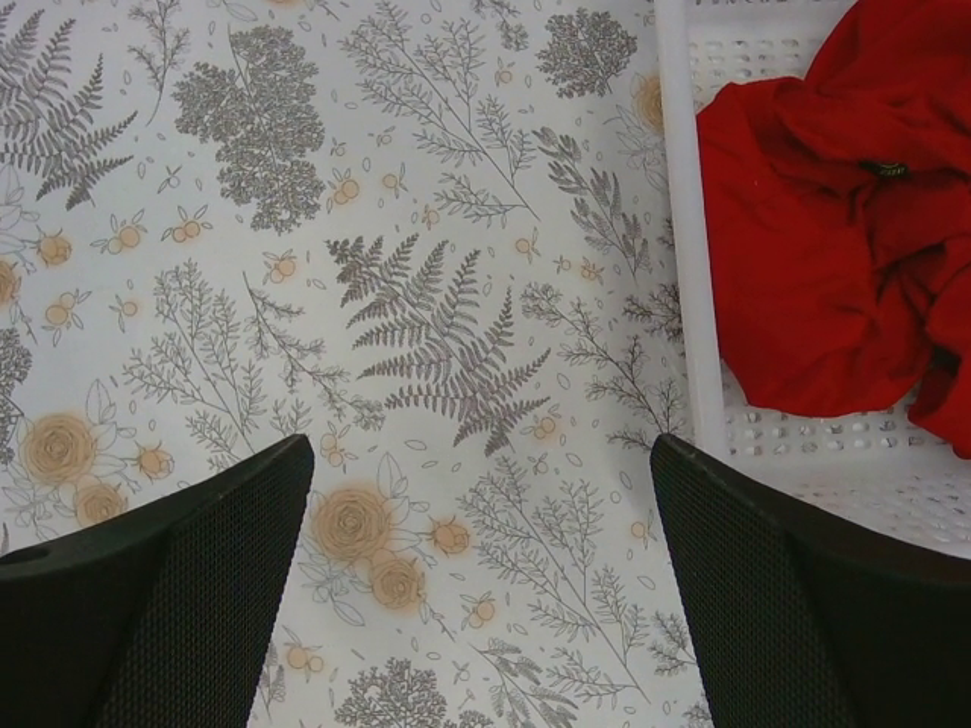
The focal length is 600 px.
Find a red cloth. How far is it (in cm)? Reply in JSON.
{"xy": [841, 258], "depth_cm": 31.1}
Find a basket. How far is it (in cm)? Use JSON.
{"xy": [871, 469], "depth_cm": 34.3}
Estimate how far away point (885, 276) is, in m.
0.334
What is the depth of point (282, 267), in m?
0.347
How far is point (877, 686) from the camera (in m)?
0.064
